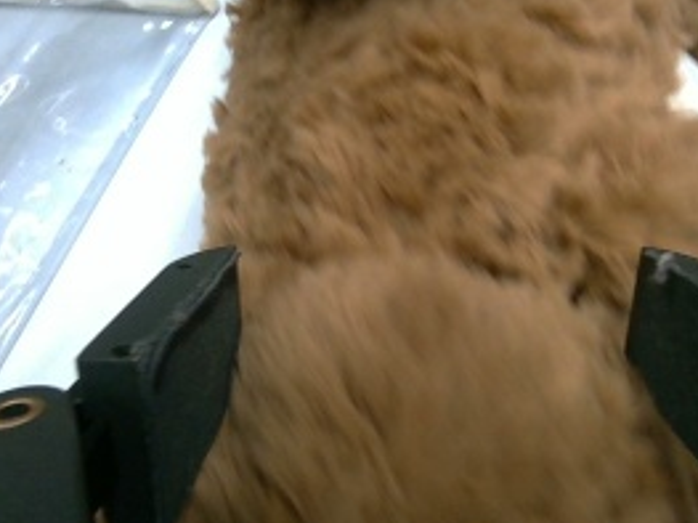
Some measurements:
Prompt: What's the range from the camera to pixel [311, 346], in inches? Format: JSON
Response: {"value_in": 3.6}

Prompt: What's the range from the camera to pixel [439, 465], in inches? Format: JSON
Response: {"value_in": 3.9}

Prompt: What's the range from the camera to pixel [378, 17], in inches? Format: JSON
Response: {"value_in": 6.2}

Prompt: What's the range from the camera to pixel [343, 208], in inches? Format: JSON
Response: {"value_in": 5.1}

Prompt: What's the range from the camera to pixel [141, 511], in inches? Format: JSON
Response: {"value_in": 2.7}

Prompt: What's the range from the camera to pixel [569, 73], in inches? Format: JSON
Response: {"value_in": 5.4}

